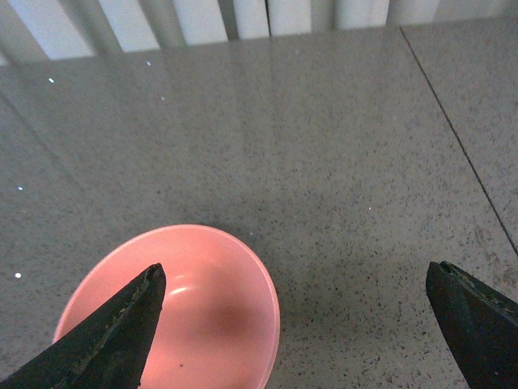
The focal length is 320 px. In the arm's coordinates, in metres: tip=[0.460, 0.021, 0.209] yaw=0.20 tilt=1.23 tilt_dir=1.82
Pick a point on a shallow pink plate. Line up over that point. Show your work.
Shallow pink plate: at (216, 340)
Where the gripper would land: (299, 377)
Error right in the picture ≈ -0.060 m
Error up in the picture ≈ 0.024 m
Picture right, in the arm's axes = (cos(yaw), sin(yaw)) = (cos(0.20), sin(0.20)) = (0.980, 0.199)
Picture up, in the arm's axes = (-sin(yaw), cos(yaw)) = (-0.199, 0.980)
Move = error right × picture right + error up × picture up = -0.060 × (0.980, 0.199) + 0.024 × (-0.199, 0.980) = (-0.064, 0.012) m
Goal = tip + move = (0.460, 0.021) + (-0.064, 0.012) = (0.396, 0.033) m
Length of the move = √((-0.064)² + 0.012²) = 0.065 m
Lined up before the move (within 0.02 m)? 0.065 ≥ 0.02, so no
